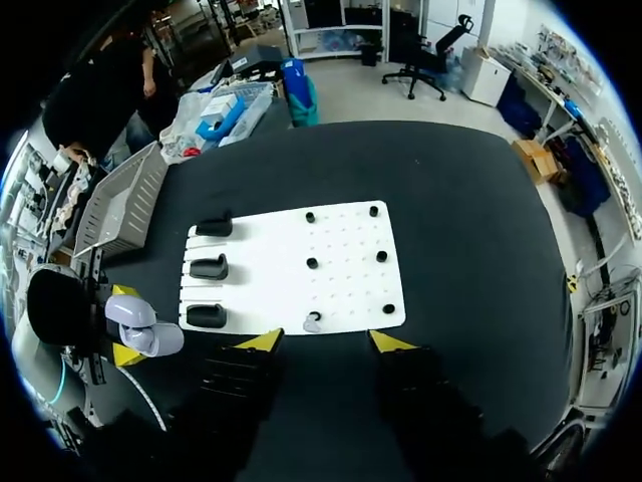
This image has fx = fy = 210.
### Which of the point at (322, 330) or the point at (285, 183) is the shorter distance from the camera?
The point at (322, 330)

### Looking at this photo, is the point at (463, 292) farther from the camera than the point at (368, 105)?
Nope

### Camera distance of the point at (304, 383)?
210 mm

